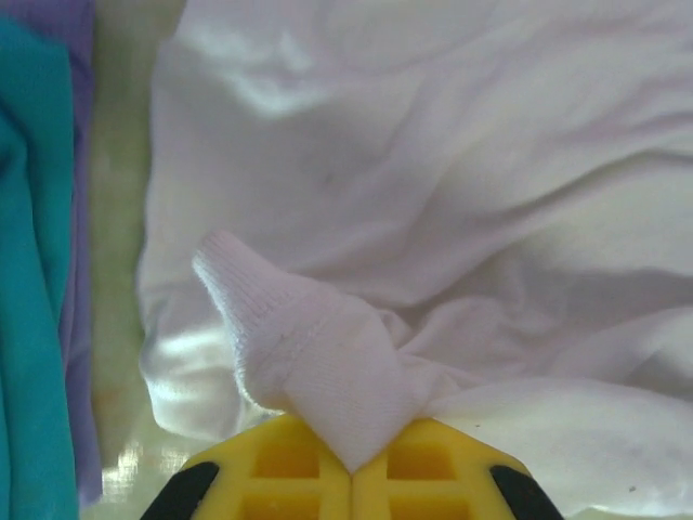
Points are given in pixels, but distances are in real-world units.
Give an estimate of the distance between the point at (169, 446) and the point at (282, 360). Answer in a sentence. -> A string stretched from the point at (169, 446) to the point at (282, 360) would measure 0.153 metres.
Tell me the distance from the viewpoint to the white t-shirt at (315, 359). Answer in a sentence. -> The distance between the lens and the white t-shirt at (315, 359) is 0.079 metres.
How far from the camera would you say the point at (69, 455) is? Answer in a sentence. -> Measured from the camera, the point at (69, 455) is 0.154 metres away.
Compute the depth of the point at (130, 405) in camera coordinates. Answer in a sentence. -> The camera is separated from the point at (130, 405) by 0.191 metres.
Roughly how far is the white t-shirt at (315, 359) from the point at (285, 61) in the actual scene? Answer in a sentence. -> Measured in 3D, the distance from the white t-shirt at (315, 359) to the point at (285, 61) is 0.157 metres.
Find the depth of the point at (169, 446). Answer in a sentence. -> From where the picture was taken, the point at (169, 446) is about 0.196 metres away.
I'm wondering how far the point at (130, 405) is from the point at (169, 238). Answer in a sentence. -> The distance from the point at (169, 238) to the point at (130, 405) is 0.078 metres.
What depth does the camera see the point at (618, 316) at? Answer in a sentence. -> From where the picture was taken, the point at (618, 316) is about 0.242 metres away.
